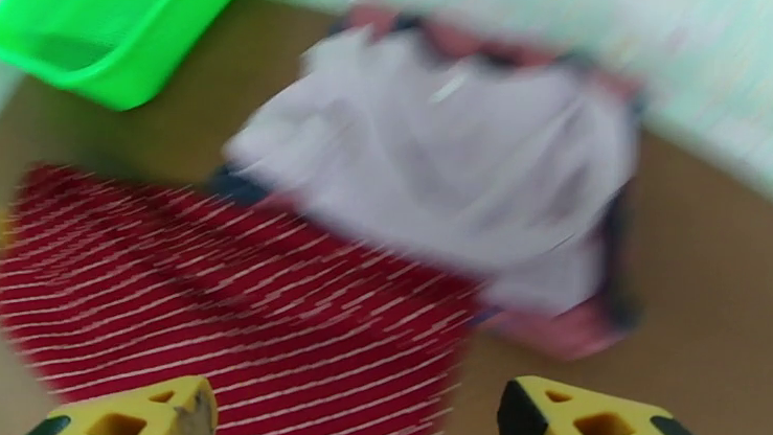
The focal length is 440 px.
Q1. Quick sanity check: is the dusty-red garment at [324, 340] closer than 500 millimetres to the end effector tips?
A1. Yes.

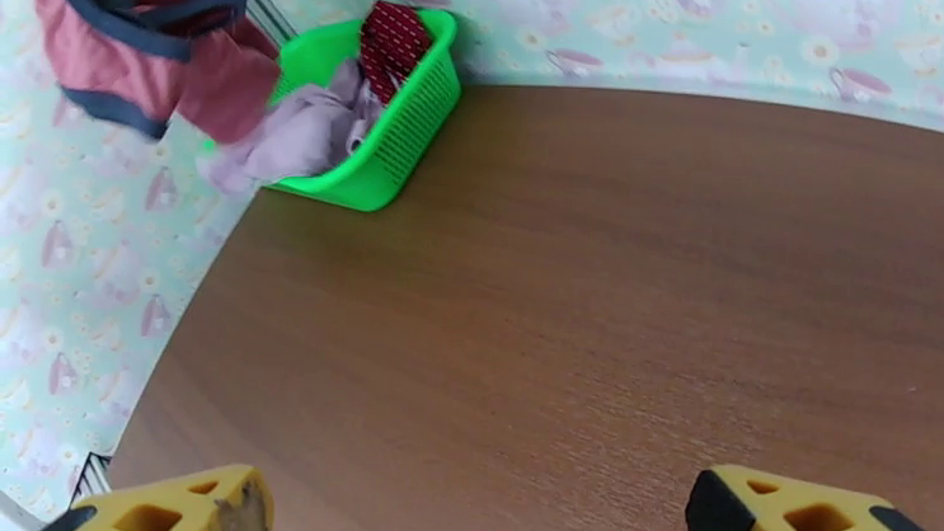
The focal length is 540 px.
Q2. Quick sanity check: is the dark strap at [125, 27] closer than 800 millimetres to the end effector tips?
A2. Yes.

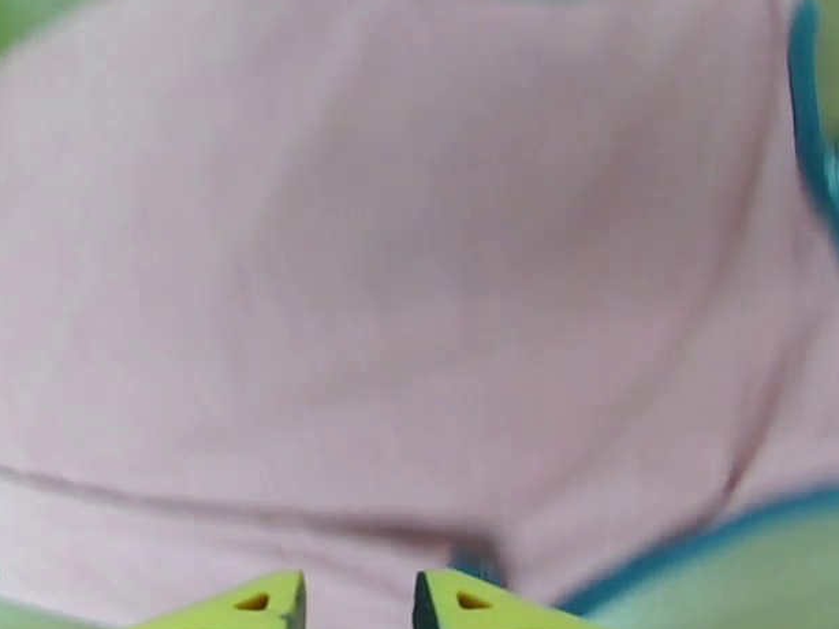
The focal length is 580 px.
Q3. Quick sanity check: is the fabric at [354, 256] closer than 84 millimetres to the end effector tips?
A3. No.

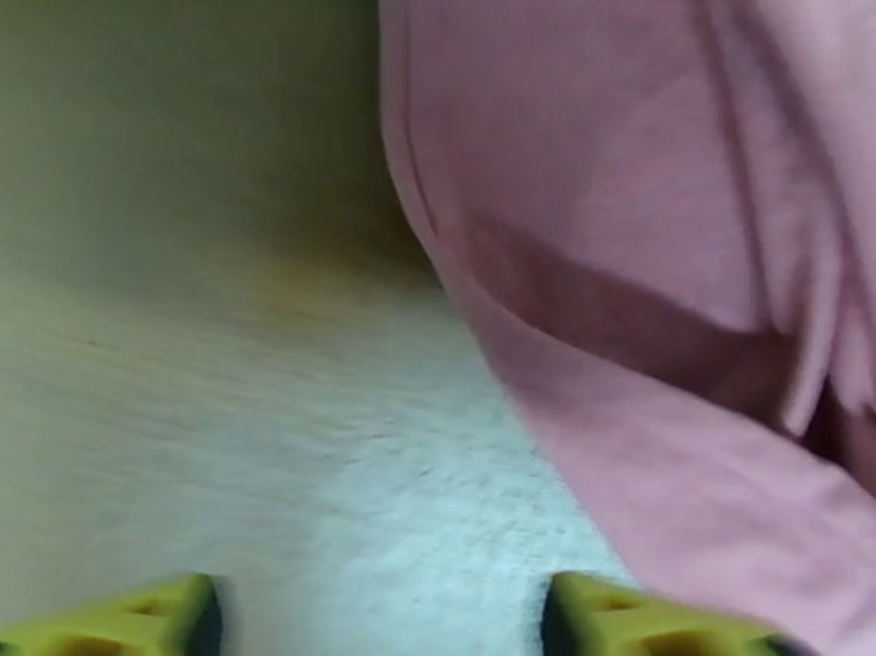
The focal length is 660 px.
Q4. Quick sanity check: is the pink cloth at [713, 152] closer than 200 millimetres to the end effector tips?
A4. Yes.

